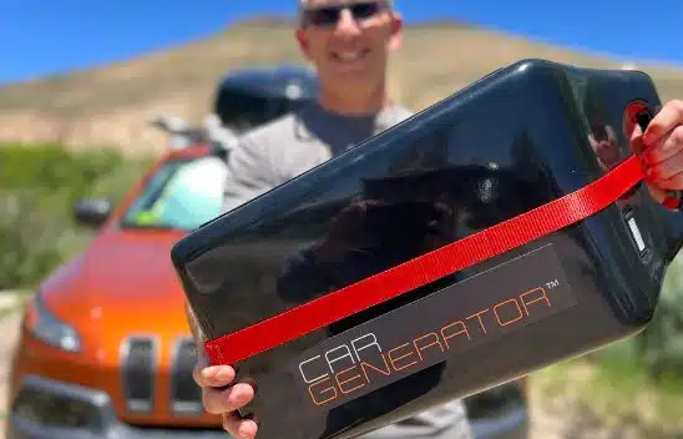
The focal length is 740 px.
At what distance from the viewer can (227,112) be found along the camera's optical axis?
5299 millimetres

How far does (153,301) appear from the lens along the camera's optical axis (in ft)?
8.77

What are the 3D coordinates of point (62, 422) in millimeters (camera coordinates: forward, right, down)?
(2450, -895, 652)

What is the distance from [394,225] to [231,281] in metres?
0.27

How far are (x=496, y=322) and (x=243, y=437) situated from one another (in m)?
0.45

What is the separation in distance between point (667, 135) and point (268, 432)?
2.64 feet

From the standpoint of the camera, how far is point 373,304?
1102 millimetres

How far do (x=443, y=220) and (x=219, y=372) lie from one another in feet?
1.37

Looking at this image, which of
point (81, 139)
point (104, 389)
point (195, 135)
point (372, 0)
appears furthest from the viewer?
point (81, 139)

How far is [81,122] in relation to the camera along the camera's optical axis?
6300cm

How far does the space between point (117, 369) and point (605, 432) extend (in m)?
3.15

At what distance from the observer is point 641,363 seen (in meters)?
5.30

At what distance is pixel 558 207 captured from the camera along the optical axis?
1.07 m

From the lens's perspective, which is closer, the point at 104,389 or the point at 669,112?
the point at 669,112

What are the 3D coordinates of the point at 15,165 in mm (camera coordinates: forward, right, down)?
(16890, -7241, -1210)

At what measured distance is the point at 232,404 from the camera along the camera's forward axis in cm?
118

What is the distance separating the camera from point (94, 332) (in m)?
2.56

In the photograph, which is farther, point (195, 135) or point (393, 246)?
point (195, 135)

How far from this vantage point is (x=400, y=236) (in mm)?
1105

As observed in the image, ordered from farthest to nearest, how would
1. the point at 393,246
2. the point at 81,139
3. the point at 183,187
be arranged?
the point at 81,139 > the point at 183,187 > the point at 393,246

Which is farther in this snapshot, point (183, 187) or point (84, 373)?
point (183, 187)

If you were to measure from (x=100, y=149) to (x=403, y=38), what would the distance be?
17904 mm

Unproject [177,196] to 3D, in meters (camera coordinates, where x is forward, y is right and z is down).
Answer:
(3.71, -0.81, -0.11)
